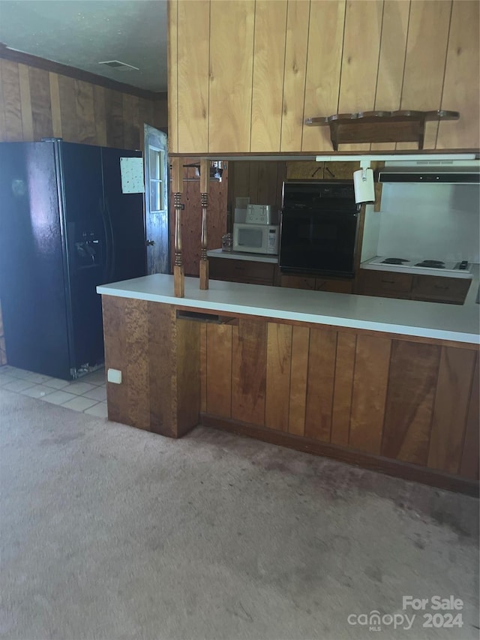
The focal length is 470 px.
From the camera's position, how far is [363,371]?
2439 mm

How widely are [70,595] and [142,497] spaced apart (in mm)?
591

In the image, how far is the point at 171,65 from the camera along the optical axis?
2318 millimetres

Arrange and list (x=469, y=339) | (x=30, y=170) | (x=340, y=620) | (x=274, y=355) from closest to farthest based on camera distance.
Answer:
(x=340, y=620), (x=469, y=339), (x=274, y=355), (x=30, y=170)

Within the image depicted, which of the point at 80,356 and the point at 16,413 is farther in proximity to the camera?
the point at 80,356

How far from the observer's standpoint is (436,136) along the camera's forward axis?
1862 mm

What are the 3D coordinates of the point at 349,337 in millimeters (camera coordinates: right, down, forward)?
(564, 89, 2426)

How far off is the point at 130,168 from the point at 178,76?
1.71 meters

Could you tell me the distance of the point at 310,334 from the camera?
2531 mm

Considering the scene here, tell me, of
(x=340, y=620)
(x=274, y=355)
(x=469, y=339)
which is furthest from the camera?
(x=274, y=355)

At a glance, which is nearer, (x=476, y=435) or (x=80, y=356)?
(x=476, y=435)

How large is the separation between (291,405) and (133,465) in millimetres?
914

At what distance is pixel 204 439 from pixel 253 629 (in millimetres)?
1298

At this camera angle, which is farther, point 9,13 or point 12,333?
point 12,333

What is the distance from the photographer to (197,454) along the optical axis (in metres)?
2.62

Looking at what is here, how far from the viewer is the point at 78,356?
3.66 m

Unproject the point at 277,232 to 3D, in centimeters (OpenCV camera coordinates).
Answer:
(37, -86, 466)

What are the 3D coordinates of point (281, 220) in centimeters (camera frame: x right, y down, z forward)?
(39, -92, 439)

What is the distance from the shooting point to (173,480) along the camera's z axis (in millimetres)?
2369

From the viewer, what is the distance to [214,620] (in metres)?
1.58

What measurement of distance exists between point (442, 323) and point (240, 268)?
284cm

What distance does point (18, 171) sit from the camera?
3438 millimetres

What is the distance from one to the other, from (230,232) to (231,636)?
4186mm
